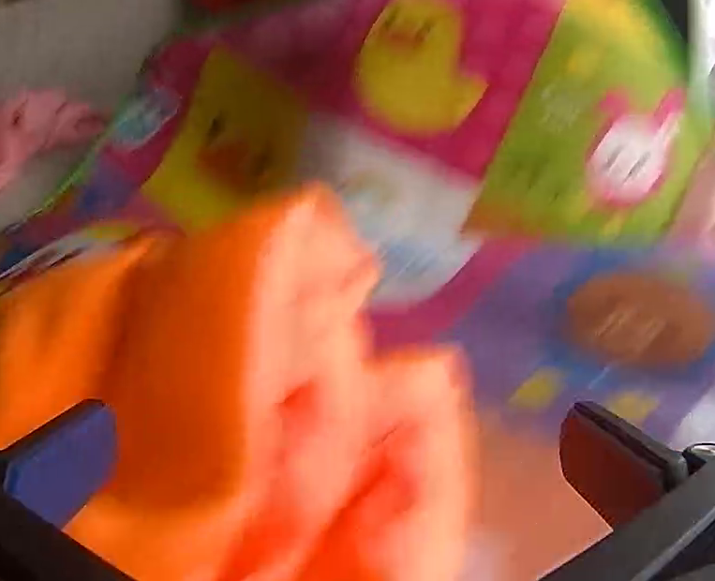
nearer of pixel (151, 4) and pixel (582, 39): Pixel (582, 39).
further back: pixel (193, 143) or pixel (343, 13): Pixel (193, 143).
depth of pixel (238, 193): 75.1 centimetres.
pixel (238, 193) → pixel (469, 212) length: 25.8 centimetres.
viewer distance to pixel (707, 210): 61.1 centimetres.
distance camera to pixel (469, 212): 65.1 centimetres.
